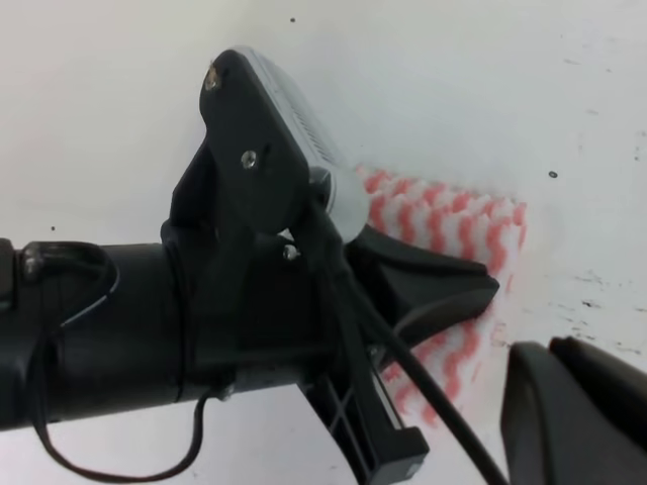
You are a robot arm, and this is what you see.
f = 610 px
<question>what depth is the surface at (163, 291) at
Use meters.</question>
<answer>Roughly 0.18m</answer>
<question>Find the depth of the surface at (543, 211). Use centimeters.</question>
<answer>Roughly 29cm</answer>
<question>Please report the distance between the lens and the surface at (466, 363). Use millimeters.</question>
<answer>Roughly 283mm</answer>
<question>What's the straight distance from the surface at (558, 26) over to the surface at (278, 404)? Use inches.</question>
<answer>Roughly 9in</answer>
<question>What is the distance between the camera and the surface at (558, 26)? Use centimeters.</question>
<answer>Roughly 31cm</answer>
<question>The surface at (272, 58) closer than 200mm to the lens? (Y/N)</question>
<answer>N</answer>
